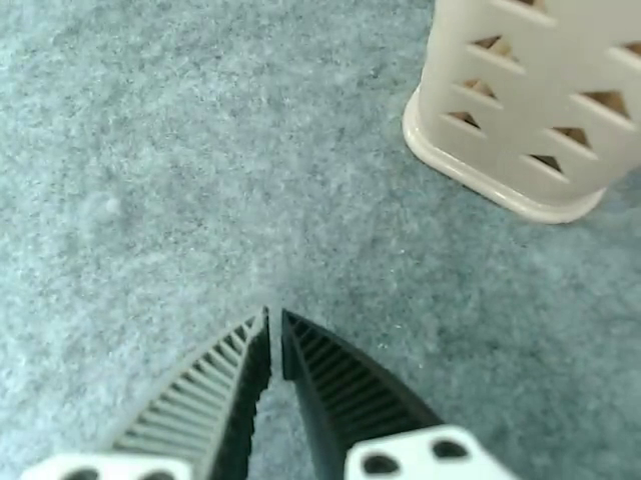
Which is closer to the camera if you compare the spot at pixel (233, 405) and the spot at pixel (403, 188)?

spot at pixel (233, 405)

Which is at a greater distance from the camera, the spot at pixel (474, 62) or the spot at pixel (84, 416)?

spot at pixel (84, 416)

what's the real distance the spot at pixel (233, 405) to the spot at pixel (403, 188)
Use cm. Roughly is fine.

13

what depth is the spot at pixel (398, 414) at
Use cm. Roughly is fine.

9

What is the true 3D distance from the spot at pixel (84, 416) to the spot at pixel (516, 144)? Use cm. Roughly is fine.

19

